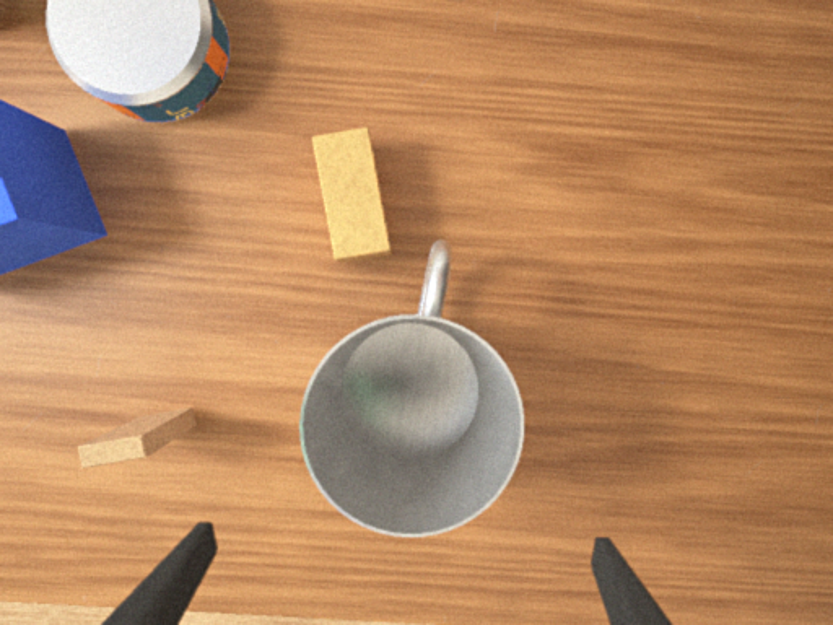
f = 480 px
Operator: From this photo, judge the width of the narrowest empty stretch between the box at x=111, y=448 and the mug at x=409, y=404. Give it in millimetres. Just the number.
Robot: 83
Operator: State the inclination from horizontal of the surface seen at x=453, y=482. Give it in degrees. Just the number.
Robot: 84
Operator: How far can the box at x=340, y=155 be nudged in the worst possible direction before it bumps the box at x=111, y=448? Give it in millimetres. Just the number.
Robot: 126
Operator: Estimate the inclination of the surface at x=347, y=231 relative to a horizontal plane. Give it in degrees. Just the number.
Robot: 0
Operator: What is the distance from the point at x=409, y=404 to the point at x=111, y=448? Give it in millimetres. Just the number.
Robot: 155
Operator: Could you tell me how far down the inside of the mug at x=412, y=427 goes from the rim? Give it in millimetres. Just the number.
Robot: 75
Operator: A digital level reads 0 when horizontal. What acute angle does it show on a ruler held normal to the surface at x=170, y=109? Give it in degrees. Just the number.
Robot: 0
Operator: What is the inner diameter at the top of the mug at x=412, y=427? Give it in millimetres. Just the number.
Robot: 97
